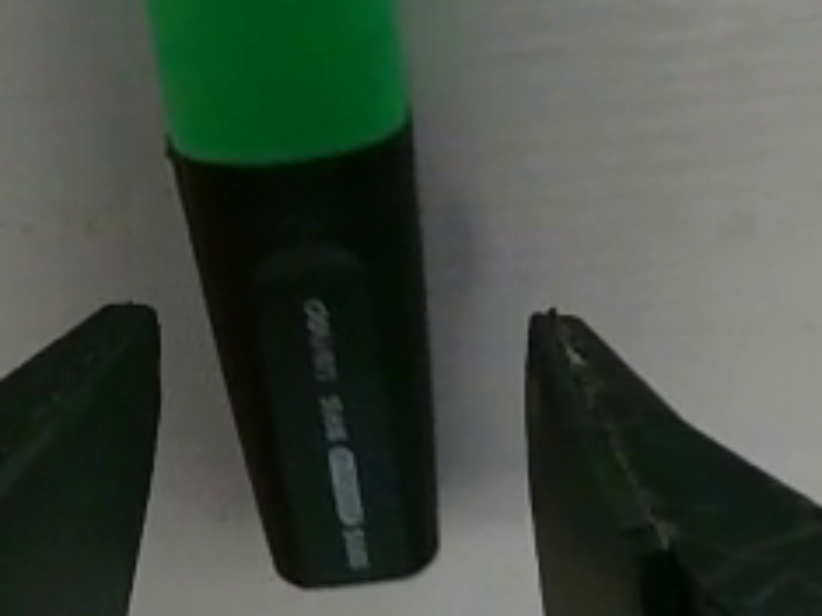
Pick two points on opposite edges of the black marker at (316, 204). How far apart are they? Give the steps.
True size ≈ 2.6 cm
Opposite edges: (189, 223), (414, 191)
Size in pixels = √((414 - 189)² + (223 - 191)²) = 227 px
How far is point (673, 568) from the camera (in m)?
0.080
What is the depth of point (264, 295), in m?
0.158
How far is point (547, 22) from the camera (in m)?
0.161
